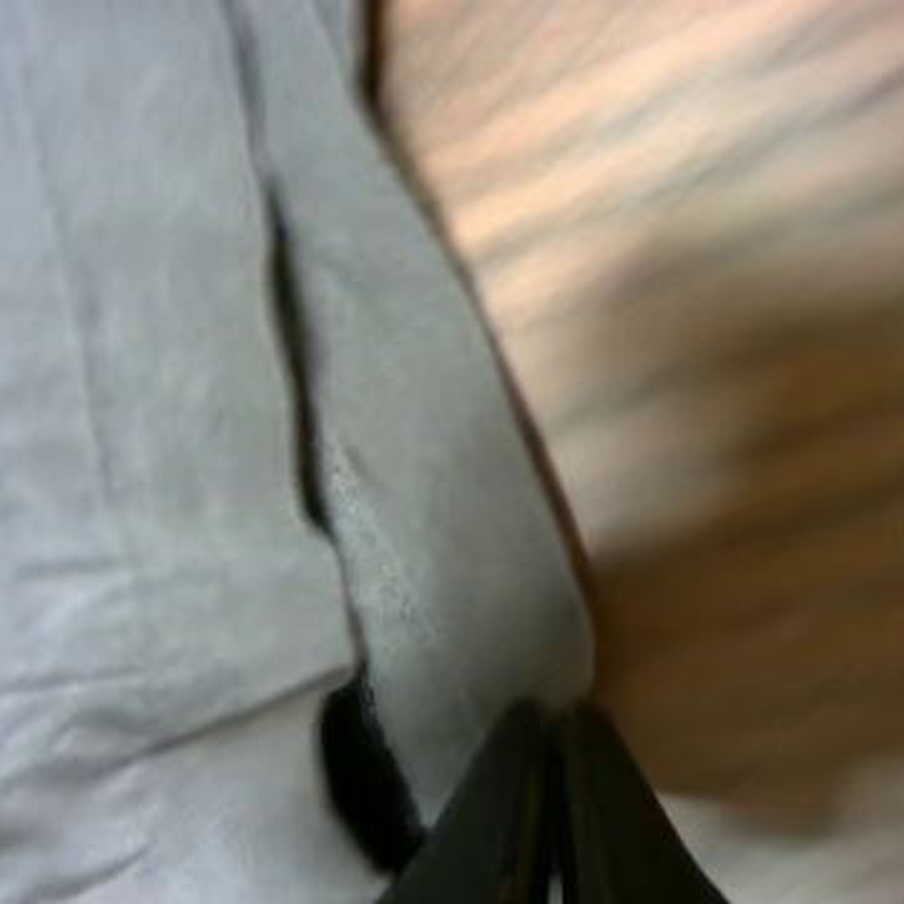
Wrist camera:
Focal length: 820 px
[request] Along the line the hand is pointing, how far ahead of the fingertips does the grey cloth near (66, 603) lie in centimeters?
[reply] Along where the gripper points, the separation between its tips and the grey cloth near (66, 603) is 2.9 centimeters.
[request] hand lined up w/ the grey cloth near (66, 603) to within 5 centimeters?
[reply] No
